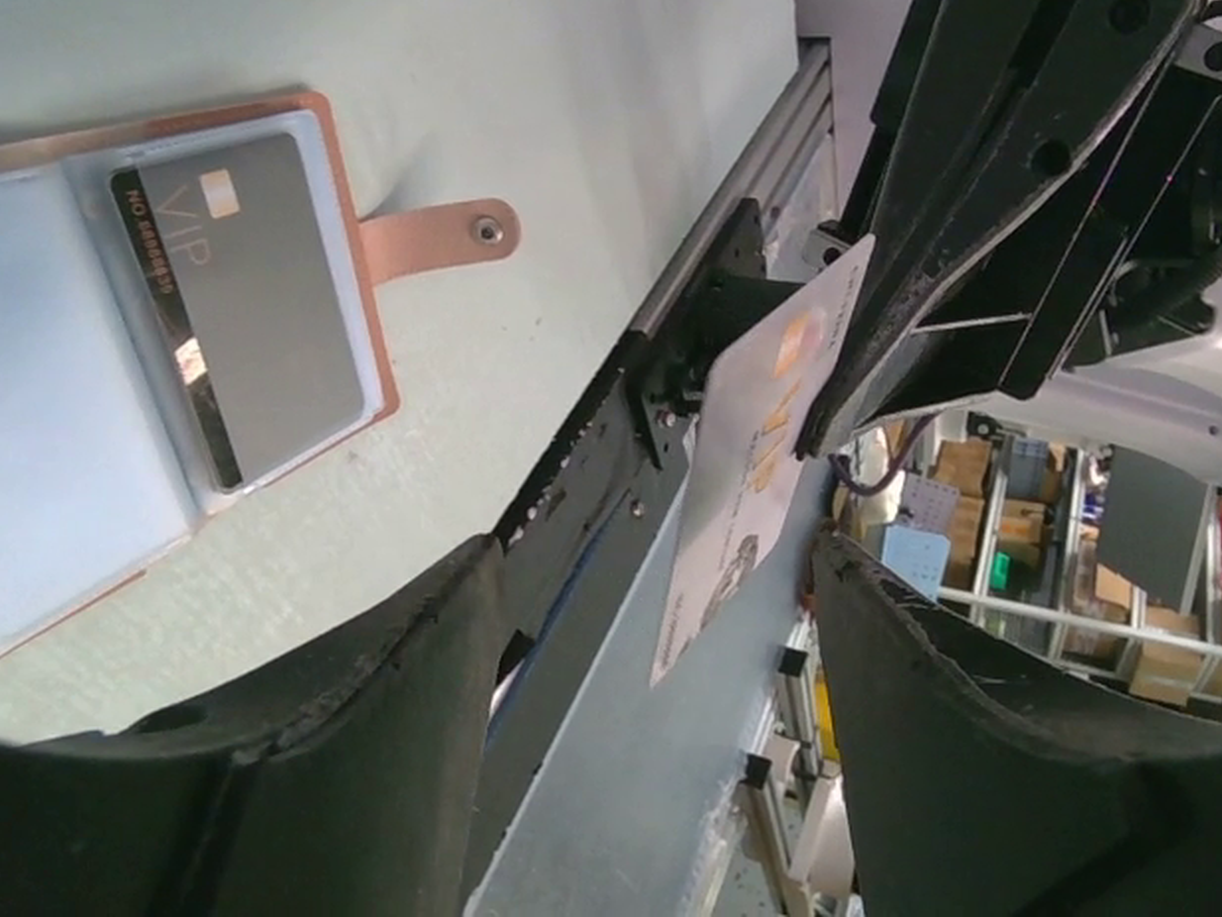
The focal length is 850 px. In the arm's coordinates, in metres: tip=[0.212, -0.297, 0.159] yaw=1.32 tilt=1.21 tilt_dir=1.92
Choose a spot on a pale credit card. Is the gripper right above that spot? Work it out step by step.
Pale credit card: pixel (769, 371)
Spot straight below the gripper: (657, 546)
Error right in the image ≈ 0.015 m
Error up in the image ≈ 0.030 m
Image right, in the arm's axes = (cos(yaw), sin(yaw)) = (cos(1.32), sin(1.32)) = (0.248, 0.969)
Image up, in the arm's axes = (-sin(yaw), cos(yaw)) = (-0.969, 0.248)
Move = error right · image right + error up · image up = 0.015 · (0.248, 0.969) + 0.030 · (-0.969, 0.248) = (-0.025, 0.022) m
New position = tip + move = (0.212, -0.297) + (-0.025, 0.022) = (0.187, -0.275) m
Distance to move = √((-0.025)² + 0.022²) = 0.033 m
Lined up (within 0.02 m)? 0.033 ≥ 0.02, so no
